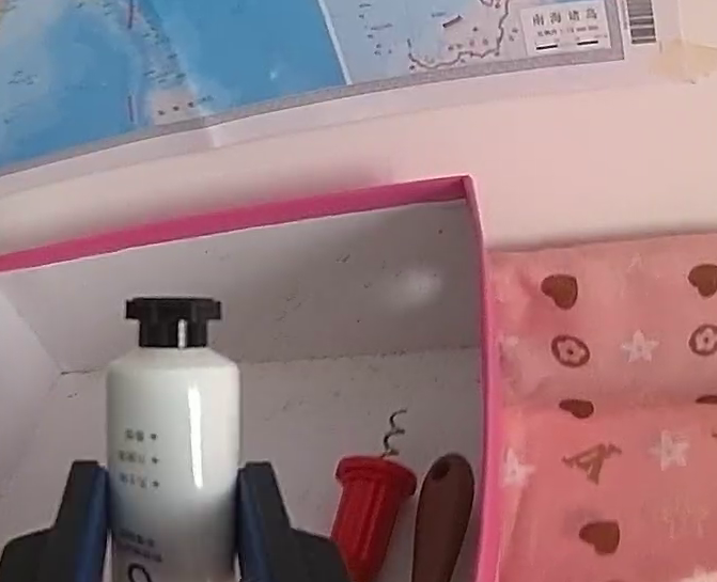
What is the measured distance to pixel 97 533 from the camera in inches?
3.55

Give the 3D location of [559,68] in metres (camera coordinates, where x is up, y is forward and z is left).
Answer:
(0.099, 0.280, -0.097)

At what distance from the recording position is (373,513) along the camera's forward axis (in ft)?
0.853

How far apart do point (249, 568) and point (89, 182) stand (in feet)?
1.039

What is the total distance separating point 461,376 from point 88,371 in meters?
0.244

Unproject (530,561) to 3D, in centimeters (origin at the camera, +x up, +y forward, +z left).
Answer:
(-11.0, 25.7, -7.9)

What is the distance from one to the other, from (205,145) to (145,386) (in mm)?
250

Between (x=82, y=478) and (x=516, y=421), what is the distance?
254 millimetres

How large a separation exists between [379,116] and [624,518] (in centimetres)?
21.5

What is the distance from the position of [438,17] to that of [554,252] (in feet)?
0.409

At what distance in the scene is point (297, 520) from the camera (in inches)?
11.50

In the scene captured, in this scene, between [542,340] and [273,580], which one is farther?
[542,340]

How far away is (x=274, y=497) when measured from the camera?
10.4cm

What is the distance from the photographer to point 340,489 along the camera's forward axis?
0.302 m

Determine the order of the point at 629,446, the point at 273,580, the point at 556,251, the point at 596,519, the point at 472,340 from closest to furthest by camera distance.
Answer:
the point at 273,580
the point at 596,519
the point at 629,446
the point at 556,251
the point at 472,340

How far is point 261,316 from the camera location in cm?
35.5

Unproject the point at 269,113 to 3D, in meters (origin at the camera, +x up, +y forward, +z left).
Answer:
(0.088, 0.316, 0.041)

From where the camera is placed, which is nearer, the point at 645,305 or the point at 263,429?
the point at 645,305

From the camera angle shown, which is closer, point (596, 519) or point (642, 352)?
point (596, 519)

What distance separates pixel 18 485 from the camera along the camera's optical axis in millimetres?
344

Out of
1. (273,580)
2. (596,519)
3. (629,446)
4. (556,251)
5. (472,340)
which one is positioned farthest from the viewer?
(472,340)

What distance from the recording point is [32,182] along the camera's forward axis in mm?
363

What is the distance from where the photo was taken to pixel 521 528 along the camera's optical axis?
272mm
